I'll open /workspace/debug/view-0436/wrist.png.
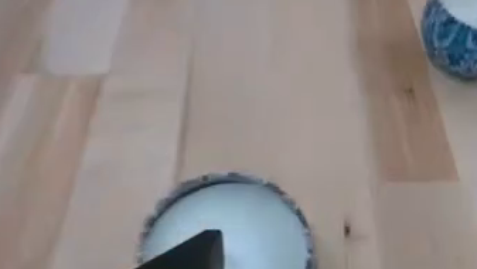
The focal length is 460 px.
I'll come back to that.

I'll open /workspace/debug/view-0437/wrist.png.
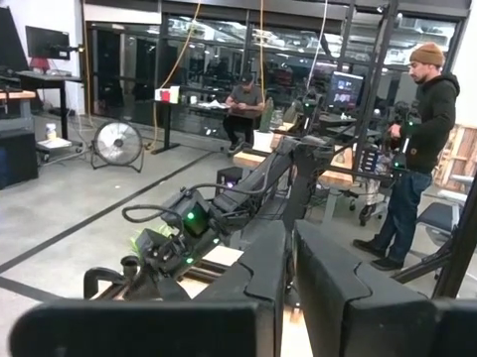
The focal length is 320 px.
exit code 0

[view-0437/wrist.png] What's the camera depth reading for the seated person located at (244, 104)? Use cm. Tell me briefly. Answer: 392.6 cm or so.
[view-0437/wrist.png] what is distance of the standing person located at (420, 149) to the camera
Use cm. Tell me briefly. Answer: It's about 199.4 cm away.
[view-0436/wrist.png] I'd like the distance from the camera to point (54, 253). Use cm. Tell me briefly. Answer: Maybe 19.2 cm.
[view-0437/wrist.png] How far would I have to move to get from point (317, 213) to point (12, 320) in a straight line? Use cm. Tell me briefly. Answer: Approximately 243.9 cm.
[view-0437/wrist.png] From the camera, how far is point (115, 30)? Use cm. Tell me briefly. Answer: Depth: 476.6 cm.
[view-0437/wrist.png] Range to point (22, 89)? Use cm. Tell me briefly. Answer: It's roughly 337.1 cm from the lens.
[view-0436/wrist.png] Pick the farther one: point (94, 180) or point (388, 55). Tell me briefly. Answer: That's point (388, 55).
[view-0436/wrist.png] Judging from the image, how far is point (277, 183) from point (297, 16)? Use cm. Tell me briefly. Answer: Around 11.9 cm.
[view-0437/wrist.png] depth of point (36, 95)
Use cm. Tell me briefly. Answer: About 336.2 cm from the camera.
